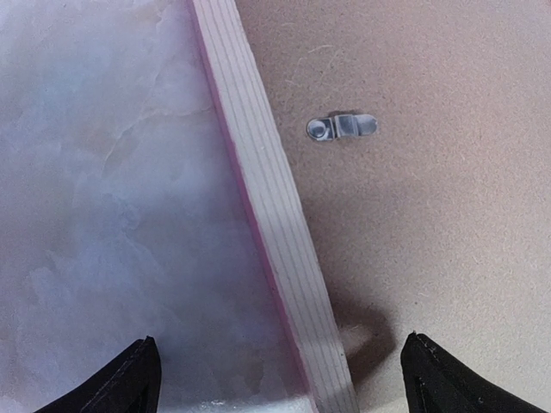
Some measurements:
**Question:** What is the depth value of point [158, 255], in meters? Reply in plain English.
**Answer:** From the viewpoint of this photo, point [158, 255] is 0.099 meters away.

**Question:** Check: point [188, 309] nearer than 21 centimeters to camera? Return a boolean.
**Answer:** true

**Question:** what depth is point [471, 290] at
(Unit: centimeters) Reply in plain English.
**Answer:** Point [471, 290] lies at roughly 11.3 centimeters from the camera.

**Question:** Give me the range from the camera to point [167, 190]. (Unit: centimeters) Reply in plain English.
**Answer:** The estimated depth of point [167, 190] from the camera is 10.1 centimeters.

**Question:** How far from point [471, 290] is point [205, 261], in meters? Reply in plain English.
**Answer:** A string stretched from point [205, 261] to point [471, 290] would measure 0.113 meters.

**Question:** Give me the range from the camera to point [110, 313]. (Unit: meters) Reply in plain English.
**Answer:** Looking through the camera, point [110, 313] is about 0.095 meters away.

